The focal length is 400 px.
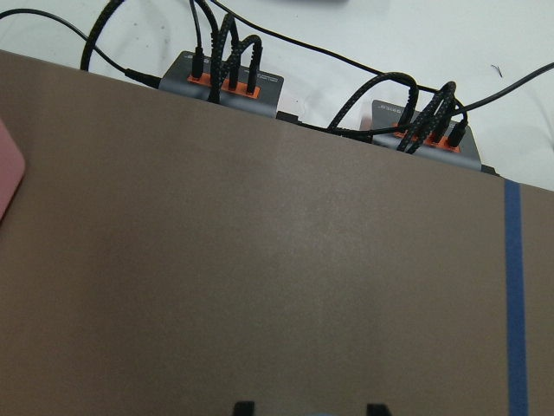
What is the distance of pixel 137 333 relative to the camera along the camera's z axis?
174mm

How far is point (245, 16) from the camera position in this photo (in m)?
0.400

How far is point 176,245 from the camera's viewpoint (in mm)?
192

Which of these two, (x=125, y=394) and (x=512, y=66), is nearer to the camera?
(x=125, y=394)

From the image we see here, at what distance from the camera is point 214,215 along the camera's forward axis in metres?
0.202

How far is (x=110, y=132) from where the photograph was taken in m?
0.210

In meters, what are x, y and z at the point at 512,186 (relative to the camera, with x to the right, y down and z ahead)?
(0.140, -0.012, 0.238)

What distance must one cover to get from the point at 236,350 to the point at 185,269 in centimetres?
4.4

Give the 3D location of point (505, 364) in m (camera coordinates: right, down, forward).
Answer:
(0.111, 0.077, 0.195)

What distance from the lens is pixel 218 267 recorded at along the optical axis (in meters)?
0.192

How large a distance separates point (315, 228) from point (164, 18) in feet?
0.957

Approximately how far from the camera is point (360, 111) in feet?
1.234

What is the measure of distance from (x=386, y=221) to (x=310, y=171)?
4.9cm

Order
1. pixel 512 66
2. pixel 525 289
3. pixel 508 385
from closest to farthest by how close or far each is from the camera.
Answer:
pixel 508 385, pixel 525 289, pixel 512 66

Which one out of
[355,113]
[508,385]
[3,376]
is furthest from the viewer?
[355,113]

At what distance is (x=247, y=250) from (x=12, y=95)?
148 mm

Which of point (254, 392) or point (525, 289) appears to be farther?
point (525, 289)

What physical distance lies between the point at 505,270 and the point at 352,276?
0.284 ft

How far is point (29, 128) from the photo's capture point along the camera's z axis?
0.204 meters

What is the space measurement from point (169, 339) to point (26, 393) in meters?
0.058

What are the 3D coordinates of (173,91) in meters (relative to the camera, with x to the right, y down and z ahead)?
(-0.082, -0.090, 0.314)

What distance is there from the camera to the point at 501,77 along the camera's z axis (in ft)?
1.390

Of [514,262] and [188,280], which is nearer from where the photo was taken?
[188,280]
